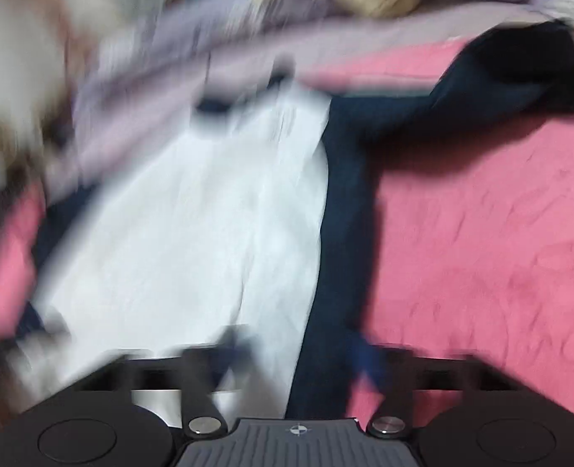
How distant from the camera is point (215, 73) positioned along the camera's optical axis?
31.75 inches

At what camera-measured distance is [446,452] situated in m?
0.041

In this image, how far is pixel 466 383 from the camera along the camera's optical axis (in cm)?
6.6

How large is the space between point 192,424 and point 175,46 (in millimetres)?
1056

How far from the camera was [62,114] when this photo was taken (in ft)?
5.263

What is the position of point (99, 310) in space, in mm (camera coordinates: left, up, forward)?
(191, -74, 270)

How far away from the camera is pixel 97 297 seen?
283mm

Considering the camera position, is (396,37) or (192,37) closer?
(396,37)

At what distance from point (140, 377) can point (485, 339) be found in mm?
187

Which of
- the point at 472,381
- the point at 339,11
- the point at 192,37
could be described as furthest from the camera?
the point at 192,37

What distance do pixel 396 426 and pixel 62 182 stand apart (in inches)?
38.76

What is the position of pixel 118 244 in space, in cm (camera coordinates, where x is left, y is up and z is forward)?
(19.8, -0.9, 33.0)

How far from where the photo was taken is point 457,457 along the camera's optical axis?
0.039 metres

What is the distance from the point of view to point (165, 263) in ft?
0.917

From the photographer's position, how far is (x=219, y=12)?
2.511 feet

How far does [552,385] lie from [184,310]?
0.269m

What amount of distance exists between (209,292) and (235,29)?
2.731ft

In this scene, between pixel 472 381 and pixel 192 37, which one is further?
pixel 192 37

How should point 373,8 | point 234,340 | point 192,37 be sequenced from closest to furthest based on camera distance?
point 234,340, point 373,8, point 192,37

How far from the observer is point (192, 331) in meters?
0.221

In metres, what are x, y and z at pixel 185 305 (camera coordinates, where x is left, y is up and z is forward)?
(0.082, -0.057, 0.239)

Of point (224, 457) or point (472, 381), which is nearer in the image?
point (224, 457)
